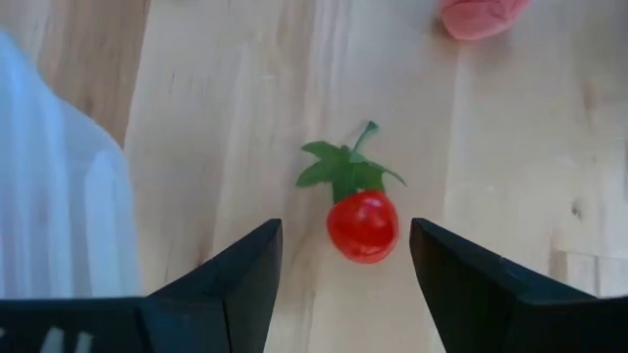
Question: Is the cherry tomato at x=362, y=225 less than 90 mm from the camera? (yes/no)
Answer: No.

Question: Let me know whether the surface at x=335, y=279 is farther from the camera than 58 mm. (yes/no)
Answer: Yes.

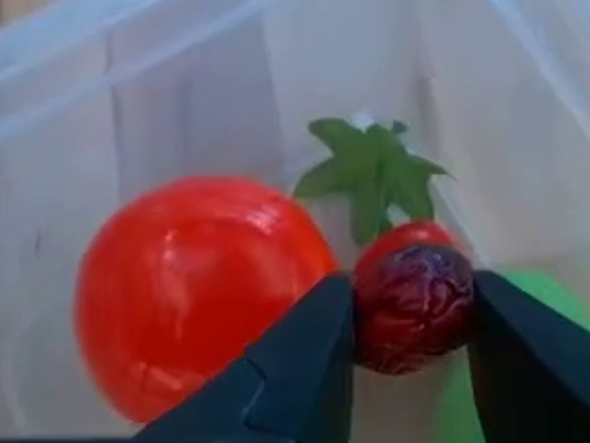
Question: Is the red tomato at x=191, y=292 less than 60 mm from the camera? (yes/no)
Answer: No.

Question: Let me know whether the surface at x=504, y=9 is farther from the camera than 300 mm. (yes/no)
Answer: No.

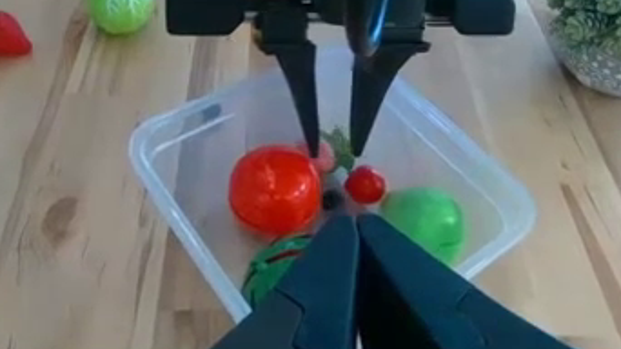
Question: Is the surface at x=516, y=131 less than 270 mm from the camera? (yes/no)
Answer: No.

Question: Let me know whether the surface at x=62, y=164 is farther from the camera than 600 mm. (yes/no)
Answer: No.

